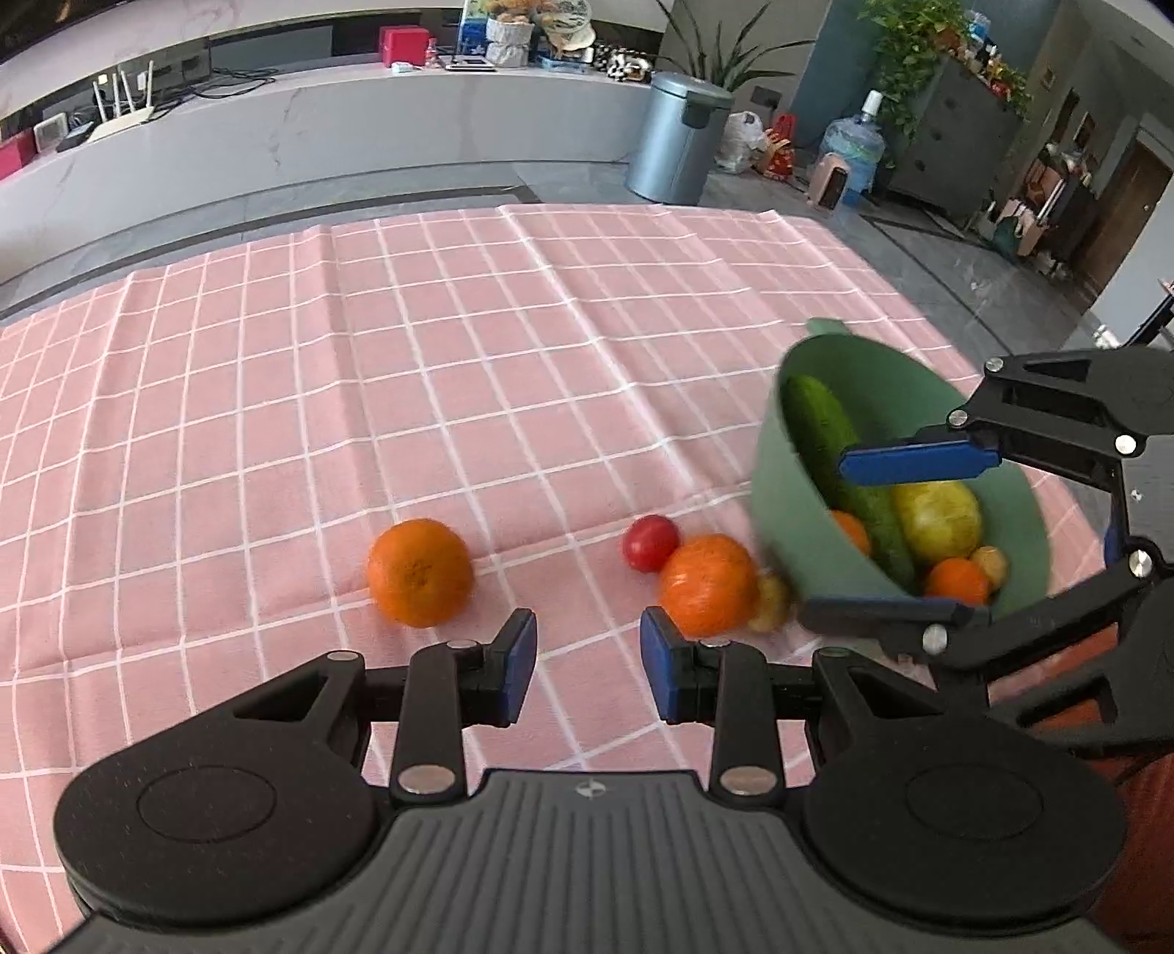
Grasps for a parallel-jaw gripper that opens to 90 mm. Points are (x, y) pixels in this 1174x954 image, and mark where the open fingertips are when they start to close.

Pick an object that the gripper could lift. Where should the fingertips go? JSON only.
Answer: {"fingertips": [[349, 597], [498, 580]]}

